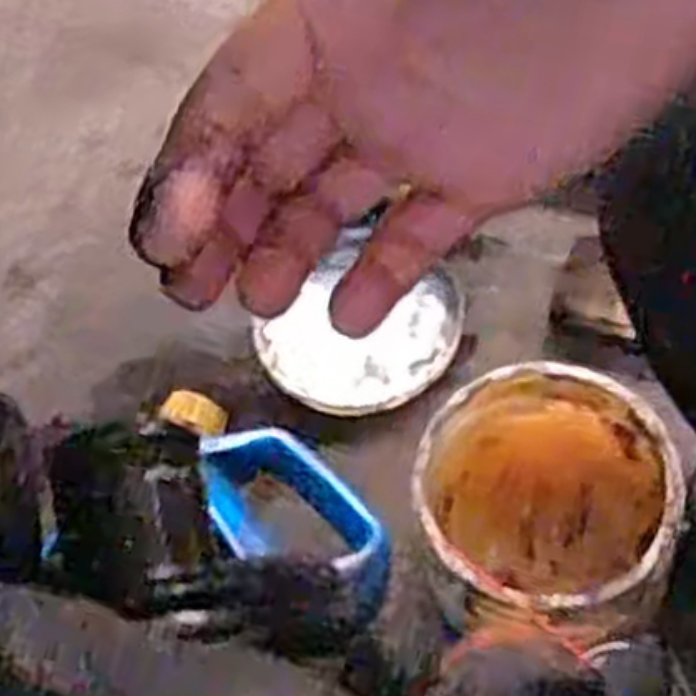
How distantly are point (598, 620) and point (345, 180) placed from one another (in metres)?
0.429

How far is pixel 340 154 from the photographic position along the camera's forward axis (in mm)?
307

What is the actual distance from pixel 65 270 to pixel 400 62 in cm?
74.4

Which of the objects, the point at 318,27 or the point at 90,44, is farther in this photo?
the point at 90,44

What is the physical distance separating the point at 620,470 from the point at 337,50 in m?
0.550

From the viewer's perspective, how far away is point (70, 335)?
1.005m

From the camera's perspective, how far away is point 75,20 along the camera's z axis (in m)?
1.169

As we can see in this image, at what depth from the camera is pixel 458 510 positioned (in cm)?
81.4

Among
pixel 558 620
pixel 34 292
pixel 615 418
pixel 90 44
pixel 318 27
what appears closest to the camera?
pixel 318 27

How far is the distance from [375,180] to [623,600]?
43.2 centimetres

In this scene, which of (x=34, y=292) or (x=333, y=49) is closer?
(x=333, y=49)

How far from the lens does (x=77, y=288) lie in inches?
39.61

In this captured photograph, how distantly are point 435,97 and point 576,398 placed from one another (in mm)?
503

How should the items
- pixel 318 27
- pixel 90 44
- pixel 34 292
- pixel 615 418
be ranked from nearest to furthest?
pixel 318 27
pixel 615 418
pixel 34 292
pixel 90 44

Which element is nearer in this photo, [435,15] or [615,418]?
[435,15]

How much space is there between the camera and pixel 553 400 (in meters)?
0.791

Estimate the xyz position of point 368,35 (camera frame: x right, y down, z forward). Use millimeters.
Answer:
(5, -73, 292)

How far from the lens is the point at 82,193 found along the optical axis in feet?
3.273

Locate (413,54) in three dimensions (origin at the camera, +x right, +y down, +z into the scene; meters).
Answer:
(0.016, -0.070, 0.297)

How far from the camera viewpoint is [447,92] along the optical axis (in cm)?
30.4

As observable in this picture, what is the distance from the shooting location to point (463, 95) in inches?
12.01

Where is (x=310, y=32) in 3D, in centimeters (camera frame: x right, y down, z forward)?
(-0.9, -7.3, 28.9)

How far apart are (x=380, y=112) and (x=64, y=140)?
2.831 feet
